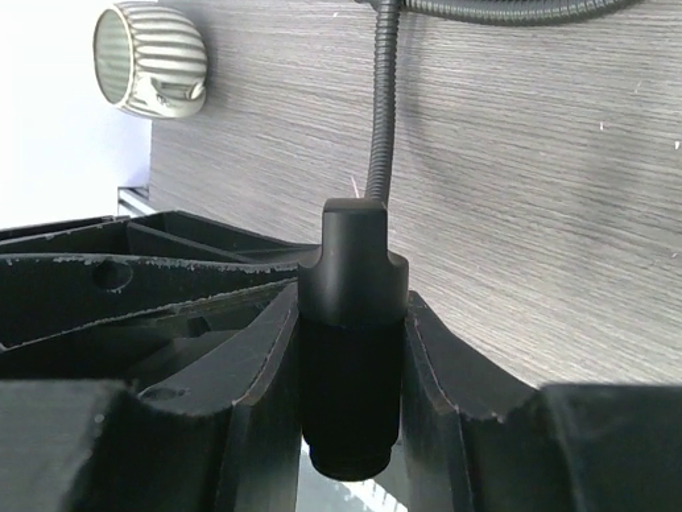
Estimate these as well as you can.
**Question:** The black nozzle fitting at (354, 337) vs the surface at (223, 13), which is nearer the lens?
**Answer:** the black nozzle fitting at (354, 337)

**Question:** Compare the depth of the surface at (169, 124) and the surface at (380, 221); which is closer to the camera?
**Answer:** the surface at (380, 221)

**Question:** Which is the more distant of the surface at (293, 137) and the surface at (15, 275)?
**Answer:** the surface at (293, 137)

**Question:** From this vantage point, how far off is the surface at (131, 202)?
**Answer:** about 62.9 cm

**Question:** Find the depth of the surface at (360, 250).
**Answer:** about 10.7 cm

**Question:** What's the distance between the black nozzle fitting at (354, 337) and the surface at (360, 250)?
**Answer:** about 1.9 cm

**Question:** how far away is the surface at (15, 275) from the surface at (223, 13)
**Answer:** about 40.0 cm

